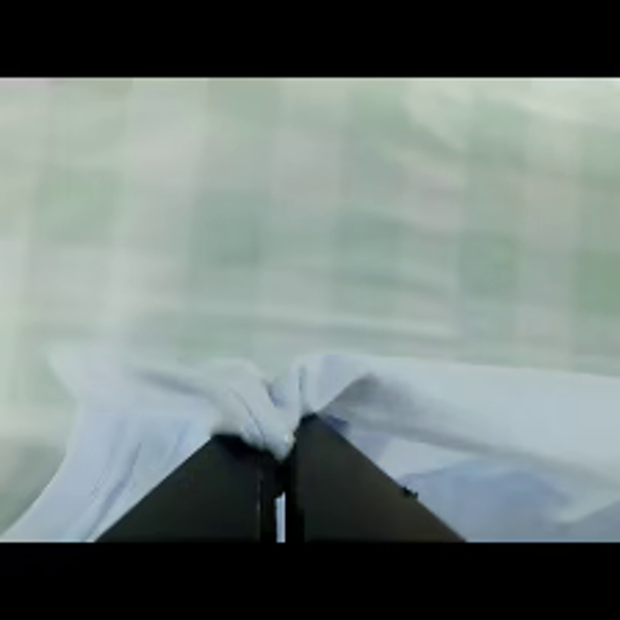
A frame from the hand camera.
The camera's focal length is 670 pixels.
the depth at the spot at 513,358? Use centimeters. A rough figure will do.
I'd say 39 centimeters.
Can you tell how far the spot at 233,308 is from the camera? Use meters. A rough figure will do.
The depth is 0.34 meters.
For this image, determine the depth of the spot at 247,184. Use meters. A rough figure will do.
0.35 meters from the camera.
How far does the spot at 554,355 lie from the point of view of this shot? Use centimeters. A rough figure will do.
About 39 centimeters from the camera.
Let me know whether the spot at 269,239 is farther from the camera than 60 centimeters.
No
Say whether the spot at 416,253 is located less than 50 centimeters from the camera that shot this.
Yes
